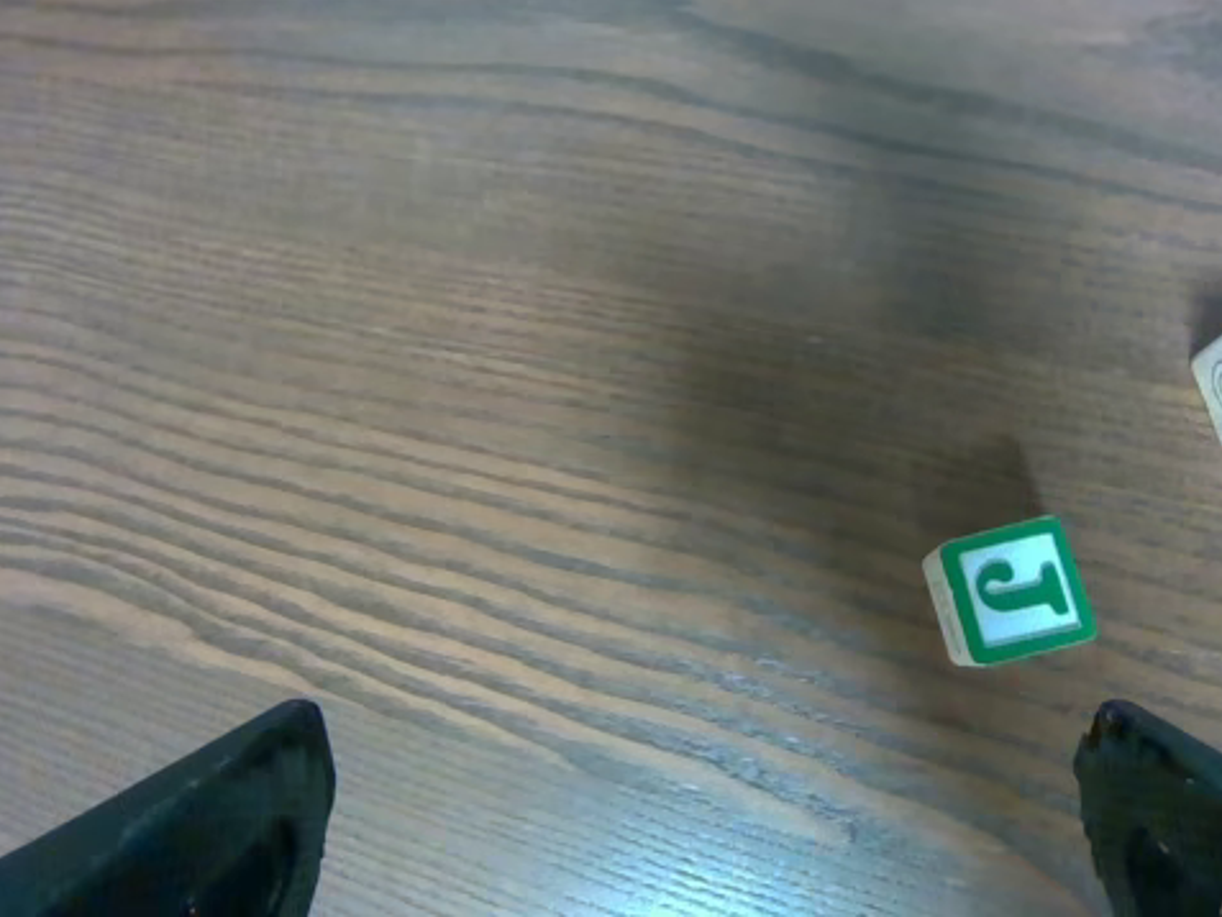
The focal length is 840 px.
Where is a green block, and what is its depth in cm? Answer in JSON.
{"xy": [1002, 572], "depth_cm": 19.7}
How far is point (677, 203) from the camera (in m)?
0.263
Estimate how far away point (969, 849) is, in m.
0.212
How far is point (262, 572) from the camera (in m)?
0.253
